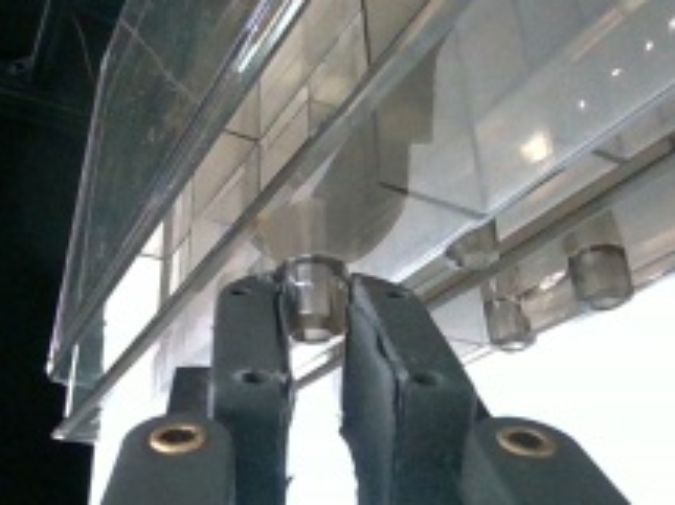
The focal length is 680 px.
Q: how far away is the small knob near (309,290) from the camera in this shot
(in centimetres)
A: around 9.0 centimetres
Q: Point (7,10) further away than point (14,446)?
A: yes
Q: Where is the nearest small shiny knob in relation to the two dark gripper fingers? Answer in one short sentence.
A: It is between the tips of the two fingers.
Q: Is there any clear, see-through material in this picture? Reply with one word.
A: Yes
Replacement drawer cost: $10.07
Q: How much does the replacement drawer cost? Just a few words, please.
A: $10.07
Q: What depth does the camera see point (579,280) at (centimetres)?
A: around 14.5 centimetres
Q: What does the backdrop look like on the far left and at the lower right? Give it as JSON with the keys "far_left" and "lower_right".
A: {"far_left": "dark", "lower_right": "bright white"}
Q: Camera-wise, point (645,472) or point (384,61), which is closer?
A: point (384,61)
